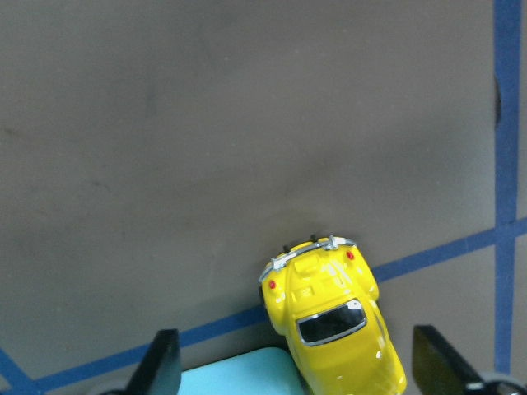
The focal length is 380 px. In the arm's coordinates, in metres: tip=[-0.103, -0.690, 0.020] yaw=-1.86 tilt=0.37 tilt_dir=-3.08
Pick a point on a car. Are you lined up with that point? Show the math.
Car: pixel (319, 288)
Where the gripper would land: (294, 337)
Gap right in the image ≈ 0.009 m
Gap up in the image ≈ 0.027 m
Image right, in the arm's axes = (cos(yaw), sin(yaw)) = (cos(-1.86), sin(-1.86)) = (-0.285, -0.958)
Image up, in the arm's axes = (-sin(yaw), cos(yaw)) = (0.958, -0.285)
Move = gap right × image right + gap up × image up = 0.009 × (-0.285, -0.958) + 0.027 × (0.958, -0.285) = (0.023, -0.016) m
Target = tip + move = (-0.103, -0.690) + (0.023, -0.016) = (-0.080, -0.706) m
Length of the move = √(0.023² + (-0.016)²) = 0.028 m
Lined up (within 0.02 m)? 0.028 ≥ 0.02, so no
